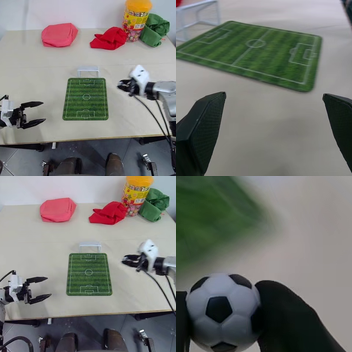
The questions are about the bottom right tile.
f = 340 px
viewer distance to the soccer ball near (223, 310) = 8.3 centimeters
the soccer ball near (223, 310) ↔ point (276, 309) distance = 1.3 centimeters
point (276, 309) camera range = 8.3 centimeters
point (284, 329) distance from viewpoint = 7.6 centimeters
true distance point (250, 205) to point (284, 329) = 16.4 centimeters
